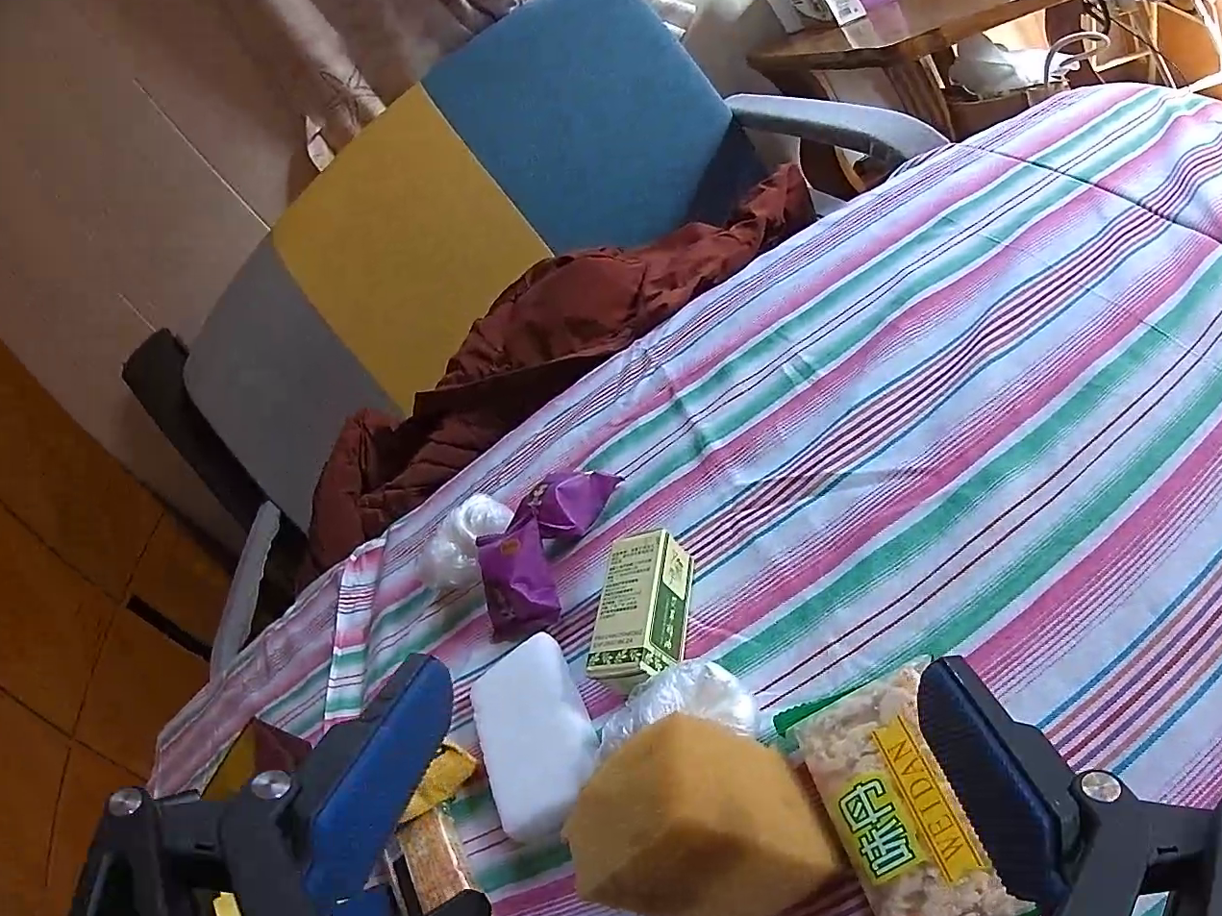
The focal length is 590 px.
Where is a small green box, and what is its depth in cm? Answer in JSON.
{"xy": [646, 590], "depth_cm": 25.6}
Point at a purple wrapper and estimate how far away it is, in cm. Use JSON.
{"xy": [518, 578], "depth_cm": 31.2}
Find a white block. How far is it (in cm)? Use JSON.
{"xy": [529, 712], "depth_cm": 26.0}
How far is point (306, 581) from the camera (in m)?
0.634
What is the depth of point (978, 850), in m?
0.131
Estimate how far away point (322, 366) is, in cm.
89.8
